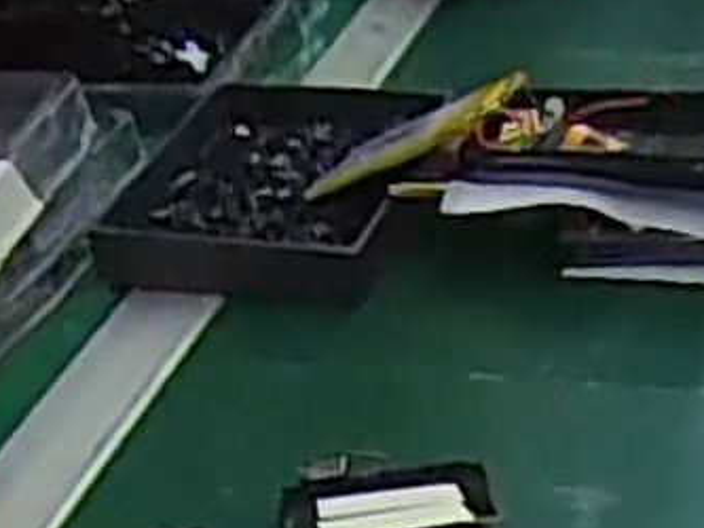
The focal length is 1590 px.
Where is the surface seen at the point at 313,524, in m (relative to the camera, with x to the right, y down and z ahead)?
(-0.011, 0.077, 0.467)

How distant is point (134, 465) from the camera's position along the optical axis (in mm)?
522

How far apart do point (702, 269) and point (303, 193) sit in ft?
0.543

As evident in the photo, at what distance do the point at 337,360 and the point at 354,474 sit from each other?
78 millimetres

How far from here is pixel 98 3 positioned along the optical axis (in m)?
0.851

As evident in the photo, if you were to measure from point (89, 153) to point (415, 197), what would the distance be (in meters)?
0.138

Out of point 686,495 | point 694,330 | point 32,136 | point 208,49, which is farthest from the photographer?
point 208,49

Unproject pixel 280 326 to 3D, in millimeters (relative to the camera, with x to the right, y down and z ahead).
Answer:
(-27, 23, 596)

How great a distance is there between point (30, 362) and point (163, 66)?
0.756 ft

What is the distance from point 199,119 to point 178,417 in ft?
0.786

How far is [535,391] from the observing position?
1.751ft

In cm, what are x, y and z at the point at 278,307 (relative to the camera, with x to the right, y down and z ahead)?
(-2.8, 1.7, 60.3)

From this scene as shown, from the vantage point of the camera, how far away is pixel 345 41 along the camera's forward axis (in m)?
0.851

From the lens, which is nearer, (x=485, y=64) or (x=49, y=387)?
(x=49, y=387)

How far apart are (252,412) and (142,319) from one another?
9.2 cm

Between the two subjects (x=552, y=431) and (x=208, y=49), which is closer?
(x=552, y=431)

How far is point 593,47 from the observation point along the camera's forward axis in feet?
2.551

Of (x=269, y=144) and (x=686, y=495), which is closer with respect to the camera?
(x=686, y=495)

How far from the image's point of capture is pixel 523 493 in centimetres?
48.2

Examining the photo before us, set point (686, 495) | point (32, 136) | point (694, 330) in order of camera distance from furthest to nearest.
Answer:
1. point (32, 136)
2. point (694, 330)
3. point (686, 495)

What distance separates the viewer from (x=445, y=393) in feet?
1.763

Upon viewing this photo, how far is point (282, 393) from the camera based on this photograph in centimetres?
55.3

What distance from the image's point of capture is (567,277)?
602 millimetres
